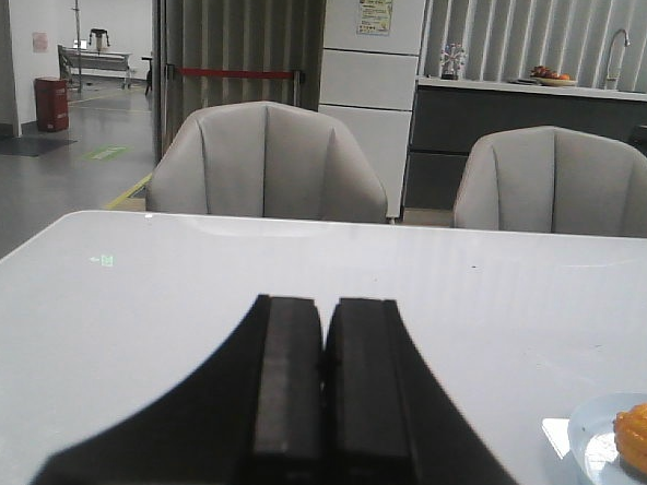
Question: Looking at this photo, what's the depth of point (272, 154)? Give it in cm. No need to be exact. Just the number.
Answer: 118

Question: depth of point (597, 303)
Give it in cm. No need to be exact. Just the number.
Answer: 69

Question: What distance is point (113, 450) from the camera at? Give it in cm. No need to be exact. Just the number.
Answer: 6

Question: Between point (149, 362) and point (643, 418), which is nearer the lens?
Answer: point (643, 418)

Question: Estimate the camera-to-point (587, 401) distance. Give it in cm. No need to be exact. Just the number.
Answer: 45

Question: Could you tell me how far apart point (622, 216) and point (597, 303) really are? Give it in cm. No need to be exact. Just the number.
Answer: 49

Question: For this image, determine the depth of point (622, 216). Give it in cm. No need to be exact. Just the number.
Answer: 108

